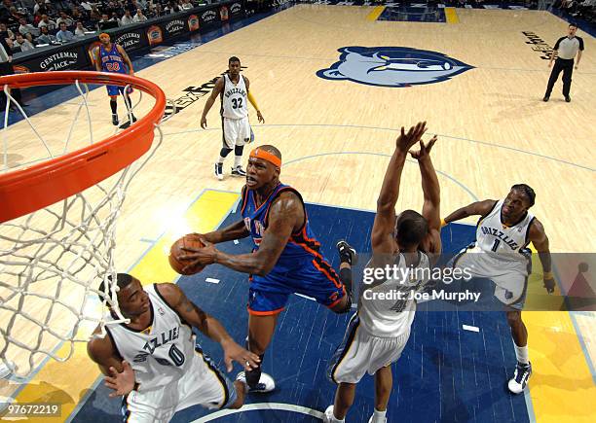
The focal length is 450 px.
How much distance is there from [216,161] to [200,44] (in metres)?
10.1

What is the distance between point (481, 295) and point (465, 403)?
1319mm

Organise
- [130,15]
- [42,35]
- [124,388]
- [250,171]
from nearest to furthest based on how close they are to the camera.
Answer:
1. [124,388]
2. [250,171]
3. [42,35]
4. [130,15]

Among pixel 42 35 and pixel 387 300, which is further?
pixel 42 35

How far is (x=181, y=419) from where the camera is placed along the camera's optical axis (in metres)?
3.32

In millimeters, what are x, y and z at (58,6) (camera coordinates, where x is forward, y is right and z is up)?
(17609, -9369, 8052)

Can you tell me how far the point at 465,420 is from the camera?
3.36 m

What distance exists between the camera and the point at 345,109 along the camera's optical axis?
32.1 feet

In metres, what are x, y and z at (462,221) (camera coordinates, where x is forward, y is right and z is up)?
(5.77, 2.11, -0.13)

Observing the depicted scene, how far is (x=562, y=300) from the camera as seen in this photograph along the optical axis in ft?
14.7

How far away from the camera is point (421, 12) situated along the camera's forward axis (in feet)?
74.9

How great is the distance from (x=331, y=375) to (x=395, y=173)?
138 cm

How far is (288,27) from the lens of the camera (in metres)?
18.7

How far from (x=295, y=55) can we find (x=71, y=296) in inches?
454

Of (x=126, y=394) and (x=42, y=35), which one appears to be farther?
(x=42, y=35)

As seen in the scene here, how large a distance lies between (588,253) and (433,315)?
89.5 inches

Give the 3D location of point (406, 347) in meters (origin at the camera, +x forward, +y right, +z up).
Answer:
(3.97, 0.96, -1.20)

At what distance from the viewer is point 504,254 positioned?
12.3 feet

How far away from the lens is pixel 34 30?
540 inches

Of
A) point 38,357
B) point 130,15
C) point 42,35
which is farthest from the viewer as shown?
point 130,15

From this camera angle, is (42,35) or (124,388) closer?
(124,388)

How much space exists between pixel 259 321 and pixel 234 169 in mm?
3903

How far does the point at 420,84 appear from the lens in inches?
452
